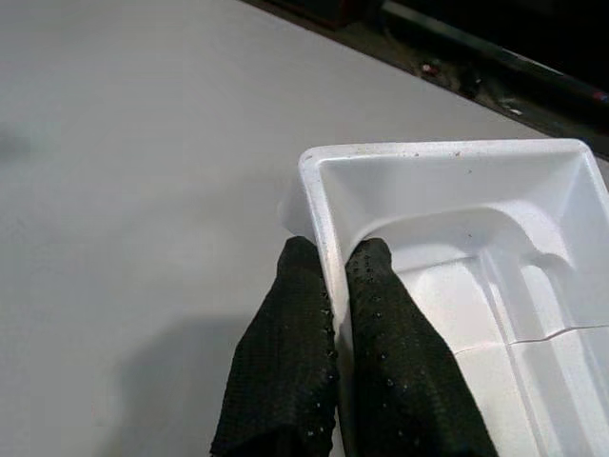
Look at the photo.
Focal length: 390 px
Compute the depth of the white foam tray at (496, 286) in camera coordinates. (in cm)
13 cm

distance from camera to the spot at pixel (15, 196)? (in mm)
185 mm

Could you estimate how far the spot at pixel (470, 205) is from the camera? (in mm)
116 mm

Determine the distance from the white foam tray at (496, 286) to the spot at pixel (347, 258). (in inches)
3 in

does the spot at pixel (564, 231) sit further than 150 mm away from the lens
no

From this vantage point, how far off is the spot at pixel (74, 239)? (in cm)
18 cm

